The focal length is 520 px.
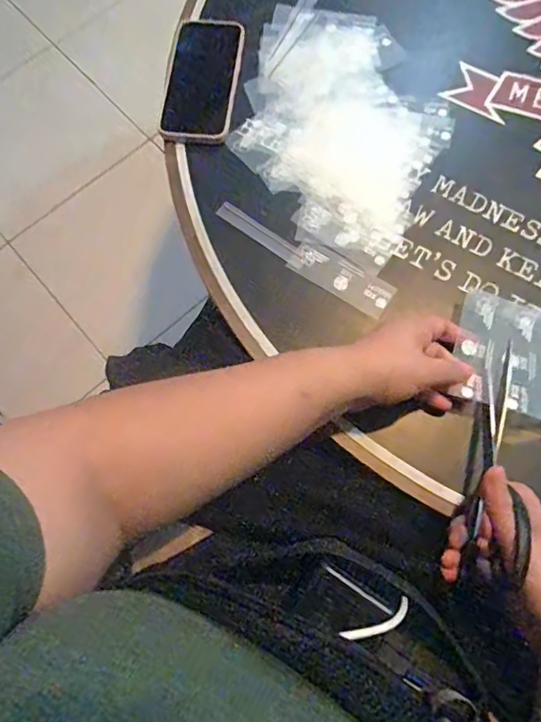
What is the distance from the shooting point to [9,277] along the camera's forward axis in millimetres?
1138

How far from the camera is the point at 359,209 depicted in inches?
20.64

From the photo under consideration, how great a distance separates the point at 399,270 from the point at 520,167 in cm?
17.0

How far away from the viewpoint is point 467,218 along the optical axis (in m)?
0.517

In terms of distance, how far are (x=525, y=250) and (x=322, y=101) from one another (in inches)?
10.39

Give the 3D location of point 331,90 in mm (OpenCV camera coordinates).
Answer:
(66, -294, 569)

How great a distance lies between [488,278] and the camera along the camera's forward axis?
1.623 ft

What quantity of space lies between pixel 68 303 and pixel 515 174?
0.922 meters

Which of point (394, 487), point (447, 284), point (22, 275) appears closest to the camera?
point (394, 487)

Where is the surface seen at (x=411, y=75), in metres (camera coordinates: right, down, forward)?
(0.152, -0.310, 0.569)

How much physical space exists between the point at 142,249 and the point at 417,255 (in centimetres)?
80.0

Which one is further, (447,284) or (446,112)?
(446,112)

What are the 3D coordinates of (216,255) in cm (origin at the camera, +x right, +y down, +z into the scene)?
(-5.3, -10.3, 51.0)

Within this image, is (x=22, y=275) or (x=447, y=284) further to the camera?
(x=22, y=275)

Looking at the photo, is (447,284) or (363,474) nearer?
(363,474)

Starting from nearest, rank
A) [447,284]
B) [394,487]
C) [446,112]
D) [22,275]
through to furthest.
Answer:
[394,487]
[447,284]
[446,112]
[22,275]

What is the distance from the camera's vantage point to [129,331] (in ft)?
3.749

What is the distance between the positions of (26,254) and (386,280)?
3.105ft

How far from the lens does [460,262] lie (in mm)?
503

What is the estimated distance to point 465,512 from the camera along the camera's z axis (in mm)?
415

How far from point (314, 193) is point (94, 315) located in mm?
757

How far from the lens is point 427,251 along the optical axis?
50.7 cm

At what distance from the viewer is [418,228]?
1.689 ft
